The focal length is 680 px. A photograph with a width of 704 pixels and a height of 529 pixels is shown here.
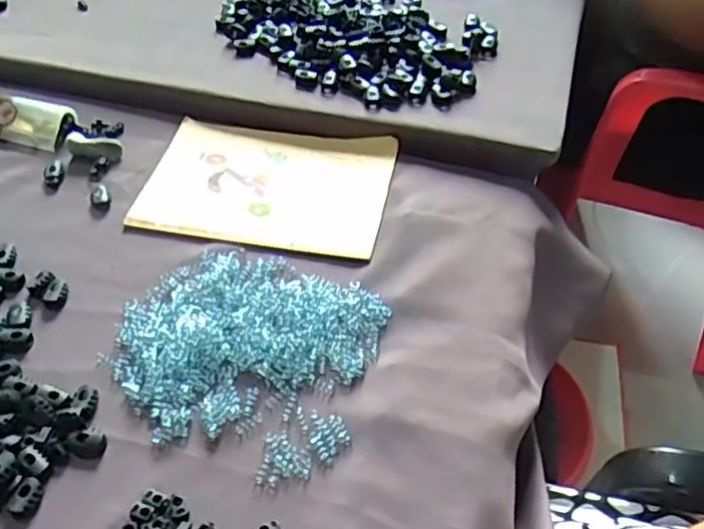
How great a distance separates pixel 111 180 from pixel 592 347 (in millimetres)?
674

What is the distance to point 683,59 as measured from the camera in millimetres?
837

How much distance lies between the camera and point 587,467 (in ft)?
2.83

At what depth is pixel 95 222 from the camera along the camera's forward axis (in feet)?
1.89

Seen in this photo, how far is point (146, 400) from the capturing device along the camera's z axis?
1.477 feet

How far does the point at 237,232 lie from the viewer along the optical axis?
1.854 feet

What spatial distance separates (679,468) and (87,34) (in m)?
0.71

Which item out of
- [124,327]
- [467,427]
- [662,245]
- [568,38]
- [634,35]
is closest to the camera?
[467,427]

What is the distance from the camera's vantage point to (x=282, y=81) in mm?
677

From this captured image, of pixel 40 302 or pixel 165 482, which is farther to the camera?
pixel 40 302

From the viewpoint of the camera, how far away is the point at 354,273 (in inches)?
20.97

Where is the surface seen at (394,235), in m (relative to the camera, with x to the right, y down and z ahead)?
(0.035, -0.024, 0.557)

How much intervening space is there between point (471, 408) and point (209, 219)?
0.27 metres

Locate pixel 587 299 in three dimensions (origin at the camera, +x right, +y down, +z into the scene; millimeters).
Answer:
(209, 31, 602)

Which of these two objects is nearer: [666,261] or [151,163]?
[151,163]

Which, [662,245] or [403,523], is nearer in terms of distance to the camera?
[403,523]

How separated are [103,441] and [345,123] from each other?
0.35m

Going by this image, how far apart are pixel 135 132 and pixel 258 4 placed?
0.21 m

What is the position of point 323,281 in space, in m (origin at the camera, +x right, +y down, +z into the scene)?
(-0.022, 0.013, 0.519)

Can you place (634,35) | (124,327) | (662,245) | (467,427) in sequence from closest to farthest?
(467,427), (124,327), (634,35), (662,245)

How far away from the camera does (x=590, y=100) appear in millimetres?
960

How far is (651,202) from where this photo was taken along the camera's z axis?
2.968 ft

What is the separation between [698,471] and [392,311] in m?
0.23
